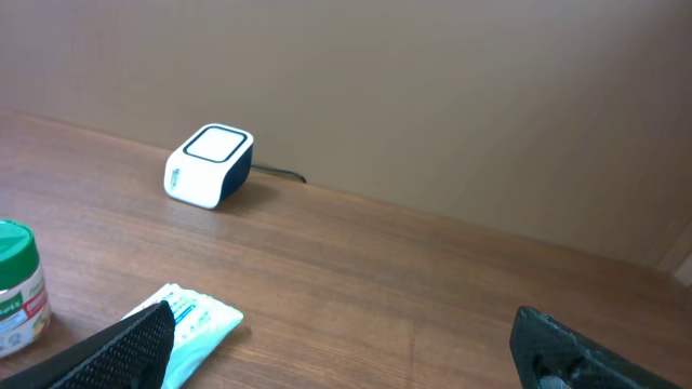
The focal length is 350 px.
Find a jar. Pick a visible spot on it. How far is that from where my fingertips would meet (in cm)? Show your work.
Where the fingertips would meet: pixel (342, 322), depth ≈ 9.5 cm
Jar: pixel (25, 307), depth ≈ 24.4 cm
Ahead = object depth - fingertip depth = 24.4 - 9.5 = 14.9 cm
Right of the fingertips ≈ -22.2 cm
Down from the fingertips ≈ 4.5 cm
Straight-line distance = sqrt(ahead^2 + right^2 + down^2) = sqrt(14.9^2 + (-22.2)^2 + 4.5^2) = 27.1 cm
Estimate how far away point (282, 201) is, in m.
0.570
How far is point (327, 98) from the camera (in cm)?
58.6
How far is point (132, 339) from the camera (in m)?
0.076
